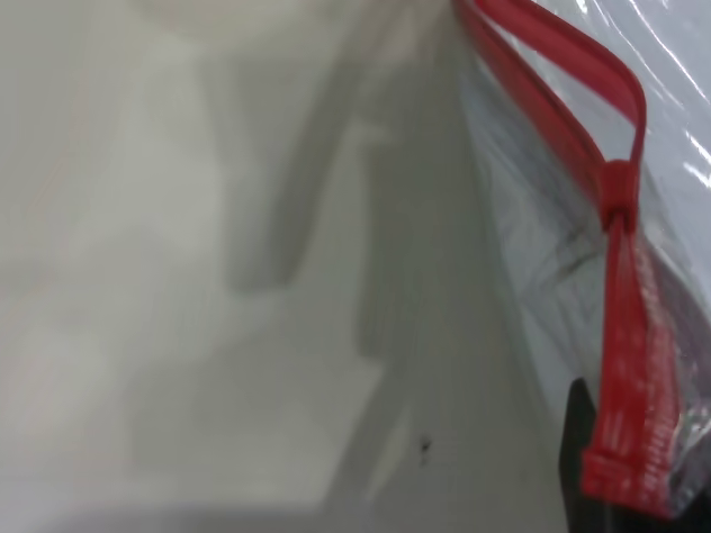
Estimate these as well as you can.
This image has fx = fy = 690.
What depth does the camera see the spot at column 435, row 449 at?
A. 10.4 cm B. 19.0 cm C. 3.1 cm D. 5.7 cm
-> B
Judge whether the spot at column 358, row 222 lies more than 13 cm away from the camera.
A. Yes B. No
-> A
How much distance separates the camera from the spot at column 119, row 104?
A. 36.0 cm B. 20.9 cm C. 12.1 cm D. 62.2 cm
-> B
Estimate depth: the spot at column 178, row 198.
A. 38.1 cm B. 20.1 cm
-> B
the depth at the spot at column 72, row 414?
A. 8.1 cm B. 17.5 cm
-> B
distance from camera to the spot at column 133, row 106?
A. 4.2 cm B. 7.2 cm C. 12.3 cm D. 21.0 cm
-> D
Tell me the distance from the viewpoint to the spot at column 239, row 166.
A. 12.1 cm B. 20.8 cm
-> B
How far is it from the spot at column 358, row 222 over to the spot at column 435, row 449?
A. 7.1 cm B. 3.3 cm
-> A
